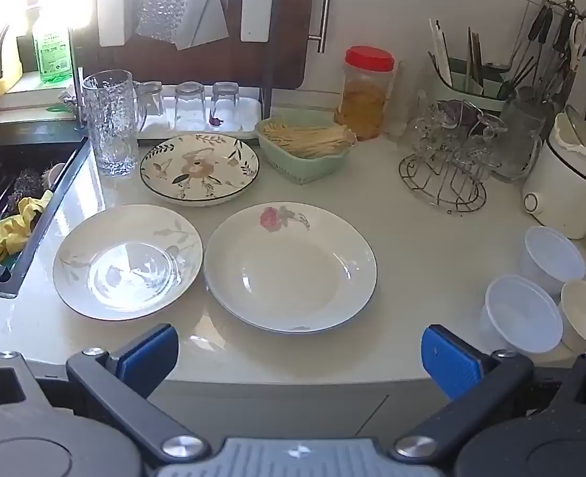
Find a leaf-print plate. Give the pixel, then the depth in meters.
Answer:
(126, 260), 0.469 meters

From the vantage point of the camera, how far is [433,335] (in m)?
0.13

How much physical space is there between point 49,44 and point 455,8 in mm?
855

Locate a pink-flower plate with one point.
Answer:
[290, 266]

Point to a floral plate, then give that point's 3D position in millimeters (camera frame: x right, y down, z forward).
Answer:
(198,166), at (-151, -115, 617)

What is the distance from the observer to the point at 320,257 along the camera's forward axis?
0.51 m

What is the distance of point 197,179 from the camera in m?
0.60

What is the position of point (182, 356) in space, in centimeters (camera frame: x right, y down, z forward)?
(-11.6, 12.2, 39.0)

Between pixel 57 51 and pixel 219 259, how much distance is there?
65.1 centimetres

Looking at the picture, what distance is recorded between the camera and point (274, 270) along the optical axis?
48.3cm

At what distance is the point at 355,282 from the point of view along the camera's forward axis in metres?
0.47

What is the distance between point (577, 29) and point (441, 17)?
286 mm

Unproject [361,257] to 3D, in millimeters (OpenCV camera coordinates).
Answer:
(84, 23, 483)

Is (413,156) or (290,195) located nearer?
(290,195)

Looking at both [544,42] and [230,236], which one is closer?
[230,236]

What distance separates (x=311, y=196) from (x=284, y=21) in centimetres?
31.8

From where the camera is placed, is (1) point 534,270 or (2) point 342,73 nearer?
(1) point 534,270

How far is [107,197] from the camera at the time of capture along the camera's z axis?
554 mm

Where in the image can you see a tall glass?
(110, 122)

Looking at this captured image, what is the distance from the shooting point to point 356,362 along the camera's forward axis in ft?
1.34

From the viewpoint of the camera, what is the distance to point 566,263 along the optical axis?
533 millimetres
